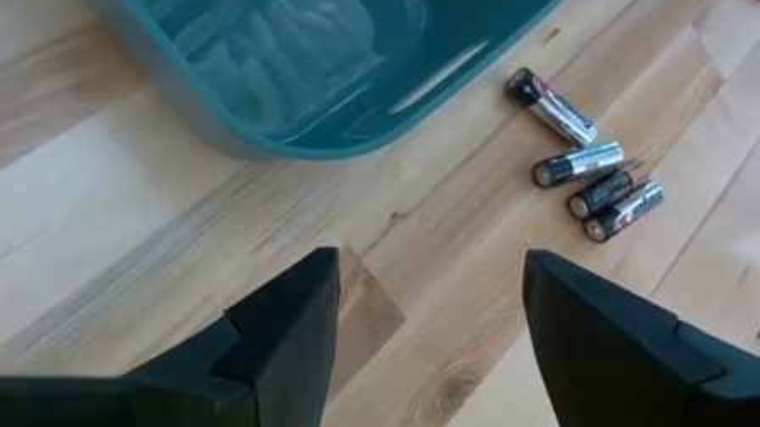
1. Would you need to add to the dark copper-ended battery seen at (614,185)'s x-coordinate to reach the centre's x?
No.
2. If a vertical line through the gripper splits the frame and I delete the piece lacking the dark copper-ended battery seen at (614,185), is it the left or right piece that gets deleted?
Left.
